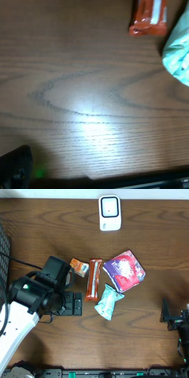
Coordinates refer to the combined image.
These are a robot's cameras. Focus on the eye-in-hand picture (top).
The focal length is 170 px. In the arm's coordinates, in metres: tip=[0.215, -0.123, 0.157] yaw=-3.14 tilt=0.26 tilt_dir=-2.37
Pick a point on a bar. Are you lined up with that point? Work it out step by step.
Bar: at (149, 16)
Where the gripper would land: (91, 86)
Offset right in the picture ≈ 0.076 m
Offset up in the picture ≈ 0.097 m
Picture right, in the arm's axes = (cos(yaw), sin(yaw)) = (cos(-3.14), sin(-3.14)) = (-1.000, -0.002)
Picture up, in the arm's axes = (-sin(yaw), cos(yaw)) = (0.002, -1.000)
Move = offset right × picture right + offset up × picture up = 0.076 × (-1.000, -0.002) + 0.097 × (0.002, -1.000) = (-0.076, -0.097) m
Target = tip + move = (0.215, -0.123) + (-0.076, -0.097) = (0.139, -0.220) m
Length of the move = √((-0.076)² + (-0.097)²) = 0.123 m
Lined up (within 0.02 m)? 0.123 ≥ 0.02, so no
